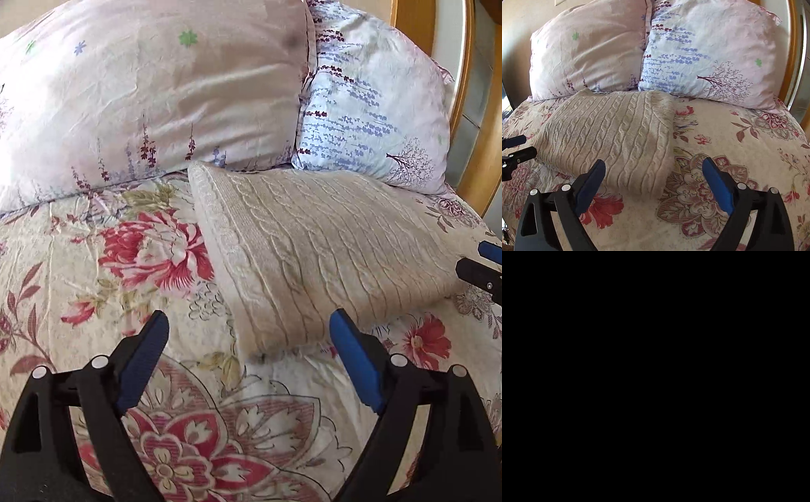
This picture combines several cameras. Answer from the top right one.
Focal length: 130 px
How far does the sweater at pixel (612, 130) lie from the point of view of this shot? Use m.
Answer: 0.173 m
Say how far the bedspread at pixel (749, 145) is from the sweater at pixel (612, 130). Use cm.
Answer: 23.8 cm
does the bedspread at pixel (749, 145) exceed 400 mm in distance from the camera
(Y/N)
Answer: N
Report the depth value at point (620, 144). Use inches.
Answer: 6.3 in
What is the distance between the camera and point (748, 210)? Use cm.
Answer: 4.5 cm
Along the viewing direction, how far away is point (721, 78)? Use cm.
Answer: 26.0 cm
